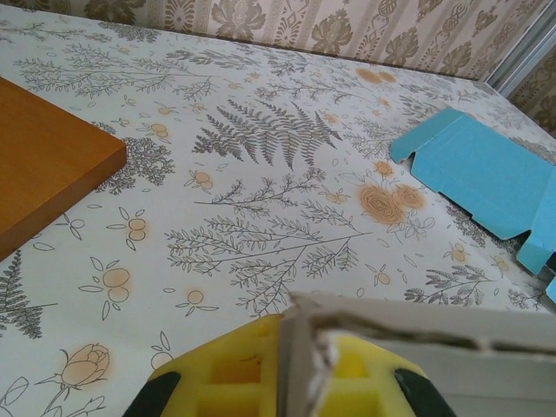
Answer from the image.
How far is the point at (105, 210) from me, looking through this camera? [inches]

8.0

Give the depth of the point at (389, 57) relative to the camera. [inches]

21.6

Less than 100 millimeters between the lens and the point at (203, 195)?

No.

